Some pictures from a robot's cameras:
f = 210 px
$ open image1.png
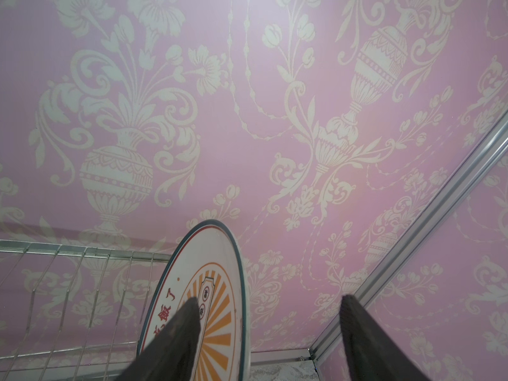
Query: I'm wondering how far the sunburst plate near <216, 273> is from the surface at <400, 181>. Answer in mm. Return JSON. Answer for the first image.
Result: {"estimate_mm": 405}
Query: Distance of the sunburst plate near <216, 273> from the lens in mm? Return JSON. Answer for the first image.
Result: {"estimate_mm": 203}
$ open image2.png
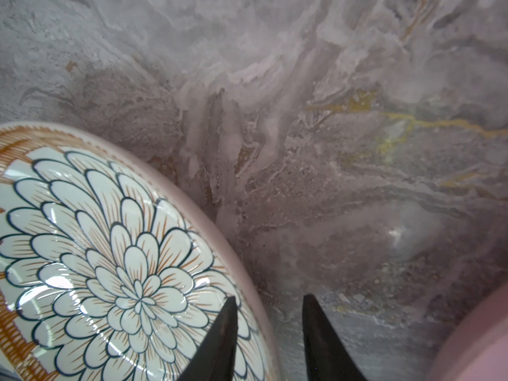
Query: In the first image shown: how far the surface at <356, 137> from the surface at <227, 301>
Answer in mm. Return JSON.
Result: {"estimate_mm": 305}
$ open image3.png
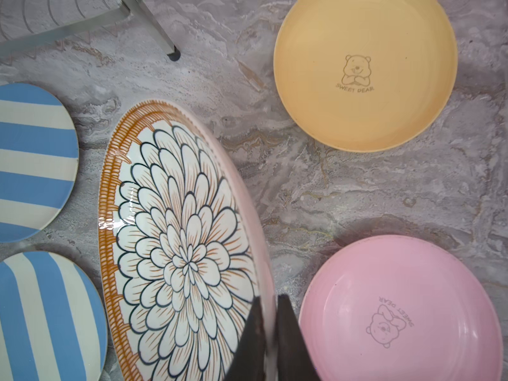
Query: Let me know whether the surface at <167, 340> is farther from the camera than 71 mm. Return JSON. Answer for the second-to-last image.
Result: {"estimate": true}
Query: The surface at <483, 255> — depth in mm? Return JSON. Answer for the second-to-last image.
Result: {"estimate_mm": 79}
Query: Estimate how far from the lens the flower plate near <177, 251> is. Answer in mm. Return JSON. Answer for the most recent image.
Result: {"estimate_mm": 175}
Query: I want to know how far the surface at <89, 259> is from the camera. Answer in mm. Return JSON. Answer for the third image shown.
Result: {"estimate_mm": 305}
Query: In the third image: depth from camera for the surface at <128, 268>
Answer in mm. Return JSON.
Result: {"estimate_mm": 200}
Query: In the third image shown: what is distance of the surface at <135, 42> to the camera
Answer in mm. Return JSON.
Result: {"estimate_mm": 308}
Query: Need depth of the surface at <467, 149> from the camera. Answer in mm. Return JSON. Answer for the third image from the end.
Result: {"estimate_mm": 411}
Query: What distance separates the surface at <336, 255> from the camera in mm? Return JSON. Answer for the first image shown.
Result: {"estimate_mm": 483}
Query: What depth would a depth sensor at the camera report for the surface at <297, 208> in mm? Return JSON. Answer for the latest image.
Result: {"estimate_mm": 261}
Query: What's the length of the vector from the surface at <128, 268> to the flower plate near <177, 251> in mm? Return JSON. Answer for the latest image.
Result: {"estimate_mm": 60}
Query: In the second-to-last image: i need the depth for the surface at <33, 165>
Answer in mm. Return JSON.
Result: {"estimate_mm": 116}
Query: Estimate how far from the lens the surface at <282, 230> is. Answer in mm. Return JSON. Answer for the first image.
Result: {"estimate_mm": 408}
